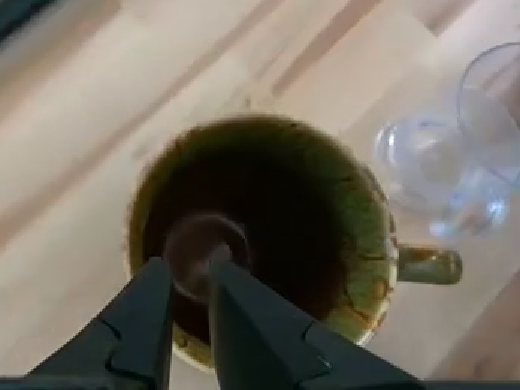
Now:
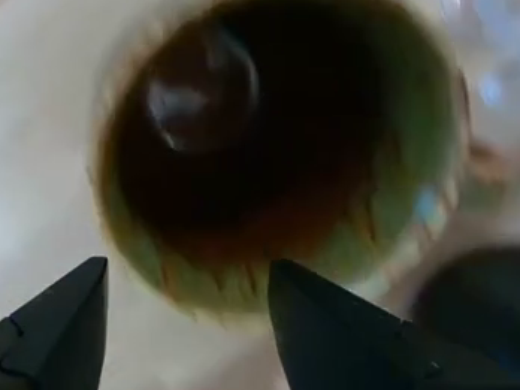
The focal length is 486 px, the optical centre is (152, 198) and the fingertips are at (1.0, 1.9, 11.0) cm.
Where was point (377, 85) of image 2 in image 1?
[327, 201]
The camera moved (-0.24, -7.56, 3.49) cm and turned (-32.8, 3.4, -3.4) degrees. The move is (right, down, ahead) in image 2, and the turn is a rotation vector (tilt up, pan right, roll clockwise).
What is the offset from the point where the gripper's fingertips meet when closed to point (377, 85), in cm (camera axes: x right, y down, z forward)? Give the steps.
Match in image 1: (327, 201)
Lens distortion: small
Corrected for the turn = (327, 201) rotated by (32.8, -3.4, 3.4) degrees = (330, -95)
Disparity in y = -95 - 85 = -180 px
Pixels from centre = -95 - 198 = -293 px
Depth = (focal length × move down - pixels from centre × move ahead) / disparity = (486 × (-7.56) - (-293) × 3.49) / (-180) = (-3674.16 - (-1022.57)) / (-180) = -2651.59 / (-180) = 14.7 cm
Right of the camera = (x - centre x) × depth / focal length = (377 - 152) × 14.7 / 486 = 6.8 cm
Down from the camera = (y - centre y) × depth / focal length = (85 - 198) × 14.7 / 486 = -3.4 cm
From the fingertips = (right, down, depth) - fingertips = (6.8, -3.4, 14.7) - (1.0, 1.9, 11.0) = (5.8, -5.3, 3.7) cm
Between the fingers? no
